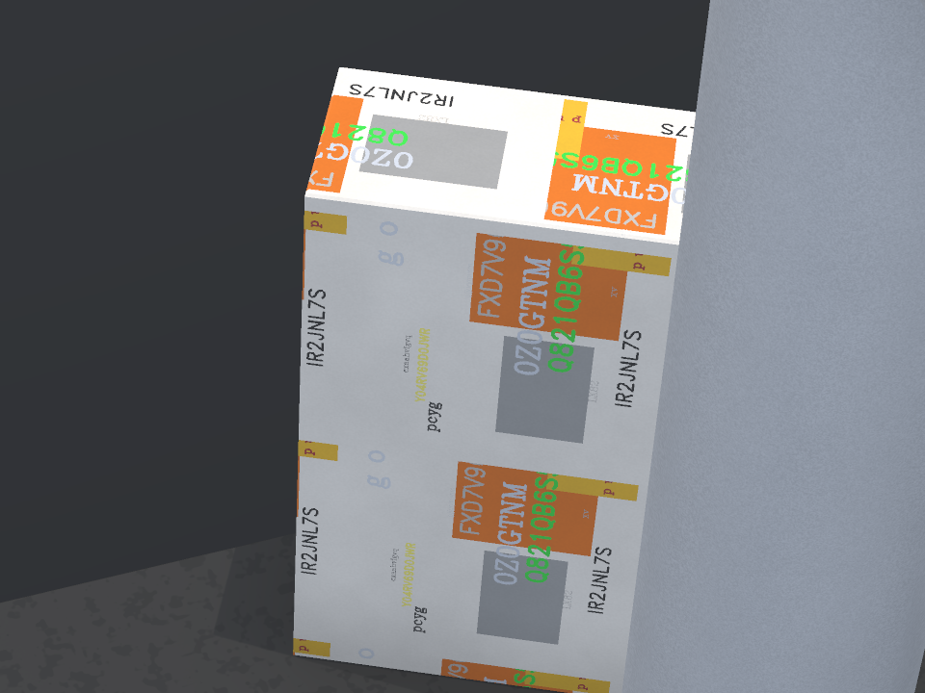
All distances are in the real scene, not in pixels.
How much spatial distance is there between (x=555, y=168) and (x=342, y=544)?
15.3 centimetres

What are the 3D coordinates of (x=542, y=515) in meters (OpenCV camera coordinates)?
(0.025, 0.052, 0.869)

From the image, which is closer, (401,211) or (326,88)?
(401,211)

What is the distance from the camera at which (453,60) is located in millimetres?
1314

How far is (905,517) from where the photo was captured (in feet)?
1.919

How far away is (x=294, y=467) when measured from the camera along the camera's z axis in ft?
4.793

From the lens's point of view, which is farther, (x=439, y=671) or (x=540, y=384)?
(x=439, y=671)

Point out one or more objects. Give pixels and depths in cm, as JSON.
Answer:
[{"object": "box", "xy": [482, 376], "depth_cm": 83.3}]

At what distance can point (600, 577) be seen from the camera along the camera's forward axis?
0.885 m

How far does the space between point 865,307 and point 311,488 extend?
0.359m

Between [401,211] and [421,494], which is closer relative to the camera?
[401,211]

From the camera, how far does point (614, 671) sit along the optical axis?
2.998ft

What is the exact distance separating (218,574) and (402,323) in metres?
0.168

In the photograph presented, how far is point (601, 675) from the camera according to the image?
0.916 meters

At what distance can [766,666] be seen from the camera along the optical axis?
0.610 m

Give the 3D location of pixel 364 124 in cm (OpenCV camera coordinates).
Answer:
(-2.8, -6.4, 81.8)

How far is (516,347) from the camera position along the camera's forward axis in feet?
2.701
